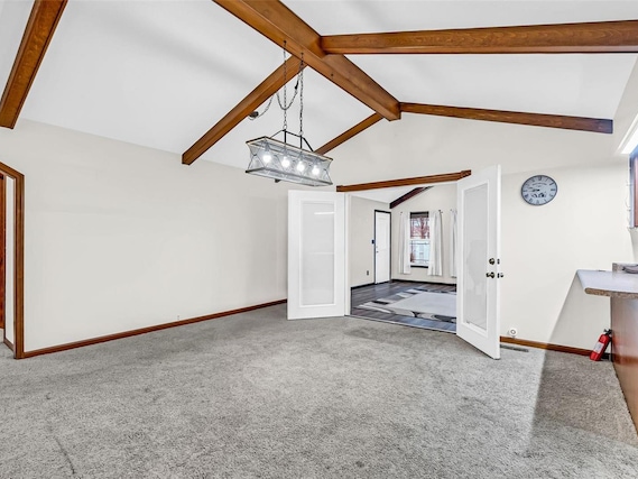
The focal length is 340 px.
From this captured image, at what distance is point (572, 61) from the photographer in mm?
2761

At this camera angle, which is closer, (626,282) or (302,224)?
(626,282)

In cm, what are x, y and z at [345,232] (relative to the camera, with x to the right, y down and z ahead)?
(42, -11, 548)

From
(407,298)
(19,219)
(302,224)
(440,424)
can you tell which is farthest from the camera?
(407,298)

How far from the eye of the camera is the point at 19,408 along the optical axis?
249cm

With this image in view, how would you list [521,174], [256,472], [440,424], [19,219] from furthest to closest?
1. [521,174]
2. [19,219]
3. [440,424]
4. [256,472]

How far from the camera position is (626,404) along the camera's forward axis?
2.59 metres

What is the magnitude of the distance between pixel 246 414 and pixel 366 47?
10.1ft

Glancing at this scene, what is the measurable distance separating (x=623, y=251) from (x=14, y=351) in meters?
6.32

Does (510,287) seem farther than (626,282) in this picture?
Yes

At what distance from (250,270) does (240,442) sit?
3850mm

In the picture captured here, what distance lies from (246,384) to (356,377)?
96 centimetres

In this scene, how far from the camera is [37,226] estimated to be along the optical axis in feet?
11.7

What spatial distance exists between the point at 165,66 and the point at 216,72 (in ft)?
1.65

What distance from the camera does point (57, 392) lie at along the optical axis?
2.75m

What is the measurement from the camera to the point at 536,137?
392 centimetres

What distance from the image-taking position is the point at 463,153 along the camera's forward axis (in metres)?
4.44

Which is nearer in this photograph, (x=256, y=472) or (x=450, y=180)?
(x=256, y=472)

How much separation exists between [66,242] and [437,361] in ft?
13.6

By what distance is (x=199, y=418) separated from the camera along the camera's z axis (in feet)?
7.73

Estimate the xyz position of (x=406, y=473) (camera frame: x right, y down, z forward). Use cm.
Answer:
(46, 124, 183)

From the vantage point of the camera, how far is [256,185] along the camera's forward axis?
592 cm

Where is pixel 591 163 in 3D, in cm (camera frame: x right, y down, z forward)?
(282, -79, 362)
